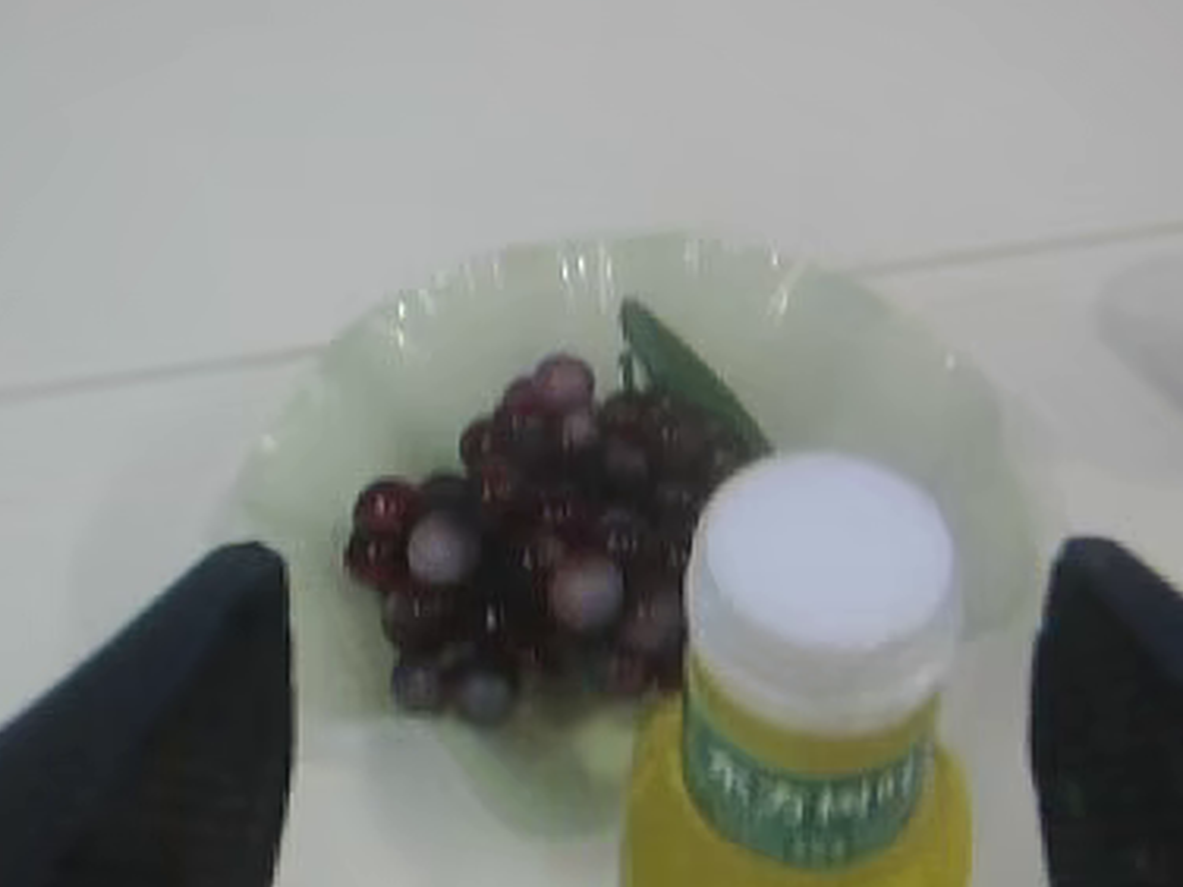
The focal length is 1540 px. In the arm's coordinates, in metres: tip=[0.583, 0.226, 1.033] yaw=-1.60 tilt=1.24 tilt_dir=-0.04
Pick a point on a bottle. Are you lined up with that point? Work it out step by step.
Bottle: pixel (797, 806)
Going straight down, the gripper lands: below the picture
Offset right in the picture ≈ 0.025 m
Offset up in the picture ≈ 0.048 m
Picture right, in the arm's axes = (cos(yaw), sin(yaw)) = (cos(-1.60), sin(-1.60)) = (-0.029, -1.000)
Picture up, in the arm's axes = (-sin(yaw), cos(yaw)) = (1.000, -0.029)
Move = offset right × picture right + offset up × picture up = 0.025 × (-0.029, -1.000) + 0.048 × (1.000, -0.029) = (0.047, -0.026) m
New position = tip + move = (0.583, 0.226) + (0.047, -0.026) = (0.630, 0.200) m
Distance to move = √(0.047² + (-0.026)²) = 0.054 m
Lined up (within 0.02 m)? 0.054 ≥ 0.02, so no
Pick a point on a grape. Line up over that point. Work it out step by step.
Grape: pixel (438, 542)
Going straight down, the gripper lands: below the picture
Offset right in the picture ≈ -0.045 m
Offset up in the picture ≈ 0.172 m
Picture right, in the arm's axes = (cos(yaw), sin(yaw)) = (cos(-1.60), sin(-1.60)) = (-0.029, -1.000)
Picture up, in the arm's axes = (-sin(yaw), cos(yaw)) = (1.000, -0.029)
Move = offset right × picture right + offset up × picture up = -0.045 × (-0.029, -1.000) + 0.172 × (1.000, -0.029) = (0.173, 0.040) m
New position = tip + move = (0.583, 0.226) + (0.173, 0.040) = (0.756, 0.266) m
Distance to move = √(0.173² + 0.040²) = 0.178 m
Lined up before the move (within 0.02 m)? 0.178 ≥ 0.02, so no
